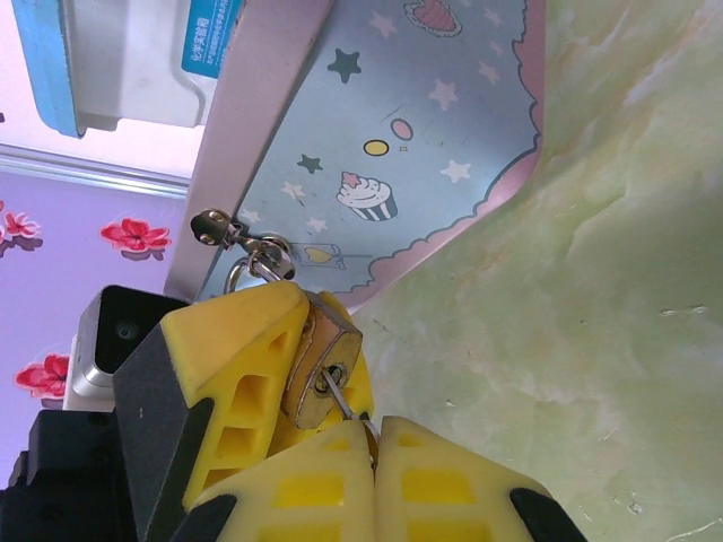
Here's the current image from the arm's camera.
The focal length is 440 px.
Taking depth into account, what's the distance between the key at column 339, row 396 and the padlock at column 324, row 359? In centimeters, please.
1.2 centimeters.
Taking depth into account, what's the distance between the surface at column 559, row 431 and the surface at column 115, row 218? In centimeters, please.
87.7 centimeters.
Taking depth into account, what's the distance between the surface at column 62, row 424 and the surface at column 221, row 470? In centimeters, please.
6.4 centimeters.
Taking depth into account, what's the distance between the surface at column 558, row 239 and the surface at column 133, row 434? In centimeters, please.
14.2 centimeters.
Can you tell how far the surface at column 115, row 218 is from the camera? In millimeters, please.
822 millimeters.
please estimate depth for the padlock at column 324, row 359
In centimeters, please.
11.1 centimeters.
